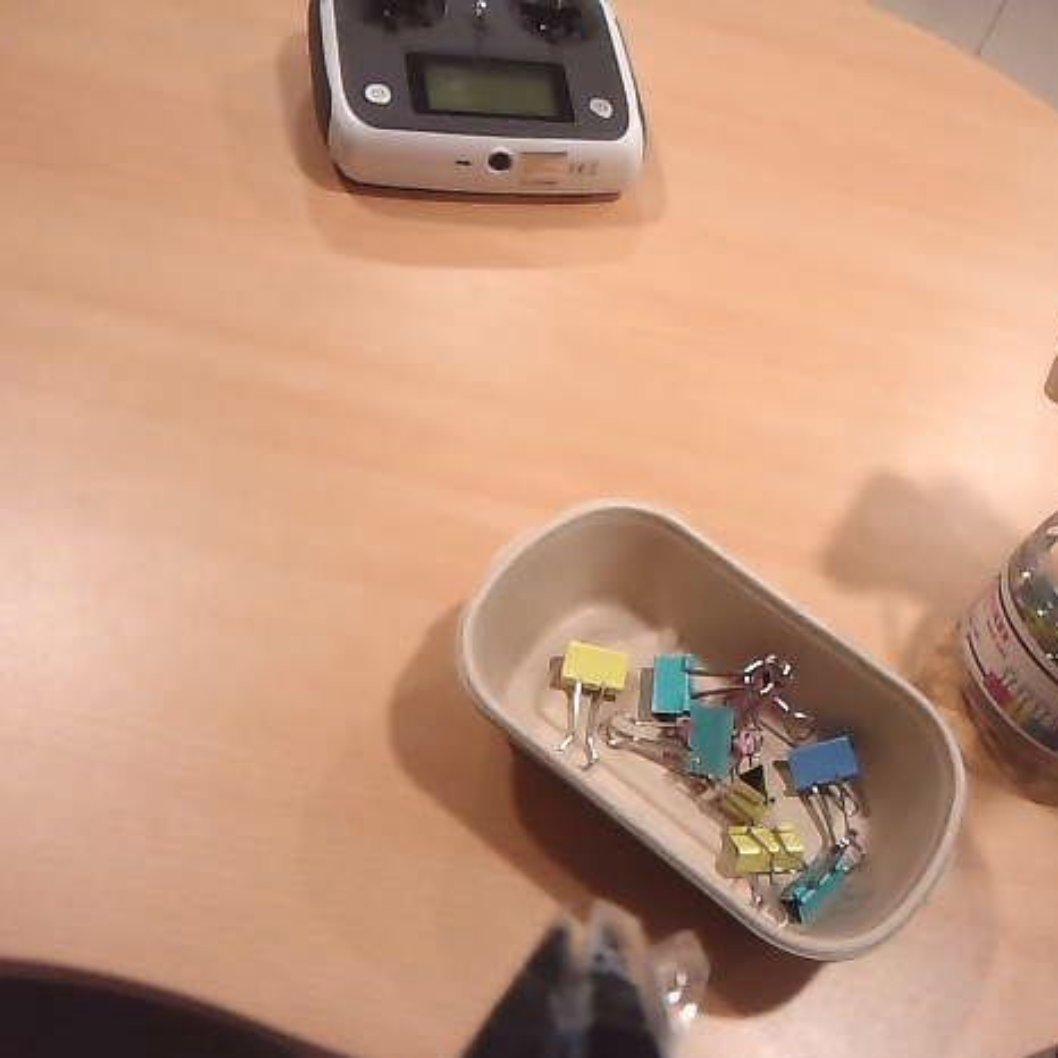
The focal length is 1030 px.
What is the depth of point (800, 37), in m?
0.739
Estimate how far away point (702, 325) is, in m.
0.548
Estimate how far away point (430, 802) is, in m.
0.374
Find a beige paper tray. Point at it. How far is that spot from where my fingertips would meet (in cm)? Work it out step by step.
Where the fingertips would meet: at (572, 961), depth ≈ 9.5 cm
Beige paper tray: at (616, 573), depth ≈ 42.1 cm
Forward = object depth - fingertip depth = 42.1 - 9.5 = 32.6 cm
Right of the fingertips ≈ -1.4 cm
Down from the fingertips ≈ -2.8 cm
Straight-line distance = sqrt(forward^2 + right^2 + down^2) = sqrt(32.6^2 + (-1.4)^2 + (-2.8)^2) = 32.7 cm
